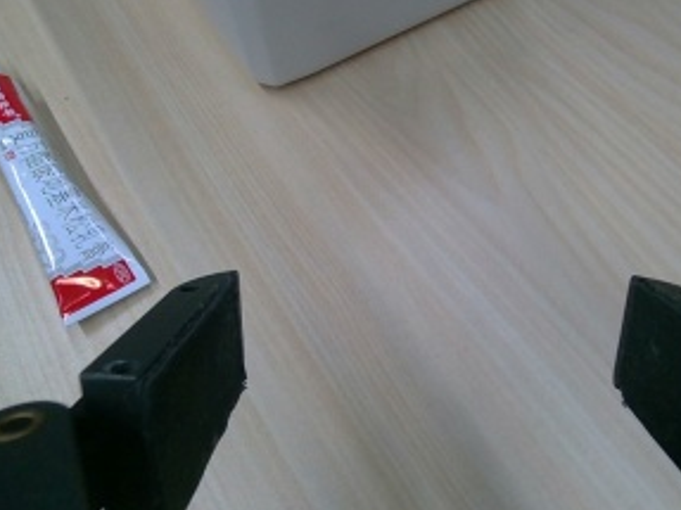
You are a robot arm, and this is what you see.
<question>Is pixel (141, 141) in excess of 16 centimetres from the lens?
a: Yes
b: No</question>
<answer>a</answer>
<question>Is pixel (629, 46) in excess of 60 centimetres from the lens?
a: Yes
b: No</question>
<answer>b</answer>
<question>Is pixel (646, 160) in excess of 40 centimetres from the lens?
a: No
b: Yes</question>
<answer>a</answer>
<question>Is pixel (442, 494) in excess of 40 centimetres from the lens?
a: No
b: Yes</question>
<answer>a</answer>
<question>Is pixel (181, 55) in excess of 40 centimetres from the lens?
a: Yes
b: No</question>
<answer>b</answer>
<question>Is pixel (421, 321) in excess of 50 centimetres from the lens?
a: Yes
b: No</question>
<answer>b</answer>
<question>How far into the scene is pixel (677, 103), counting from the camera?
a: 24.1 centimetres
b: 44.0 centimetres
c: 7.2 centimetres
d: 13.2 centimetres</question>
<answer>a</answer>
